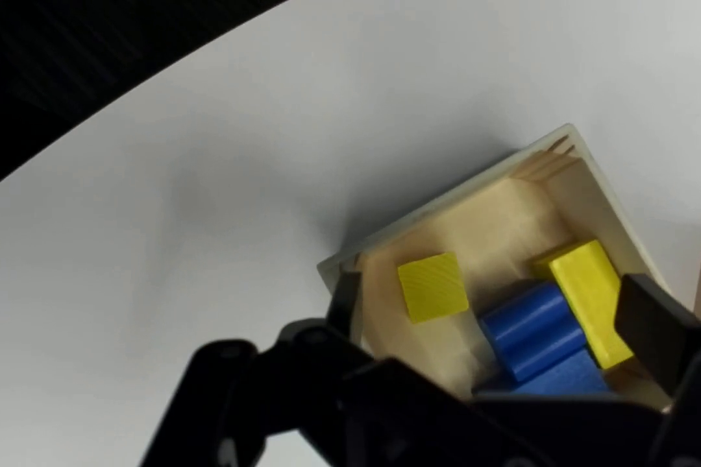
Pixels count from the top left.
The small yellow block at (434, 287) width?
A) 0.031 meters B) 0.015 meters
A
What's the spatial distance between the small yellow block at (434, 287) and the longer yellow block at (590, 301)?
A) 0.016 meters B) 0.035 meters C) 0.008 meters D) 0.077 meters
D
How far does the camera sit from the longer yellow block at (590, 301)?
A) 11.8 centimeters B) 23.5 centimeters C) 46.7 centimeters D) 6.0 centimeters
B
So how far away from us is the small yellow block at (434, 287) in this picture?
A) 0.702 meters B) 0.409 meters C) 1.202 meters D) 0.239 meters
D
